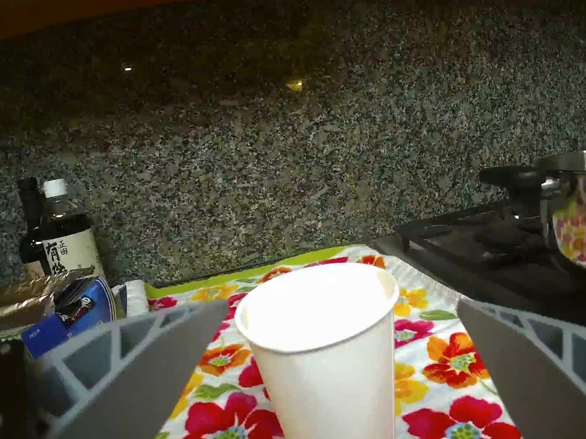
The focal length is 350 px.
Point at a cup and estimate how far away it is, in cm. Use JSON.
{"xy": [317, 327], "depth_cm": 20.9}
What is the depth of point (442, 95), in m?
0.67
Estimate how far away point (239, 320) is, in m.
0.17
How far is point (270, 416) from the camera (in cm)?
24.3
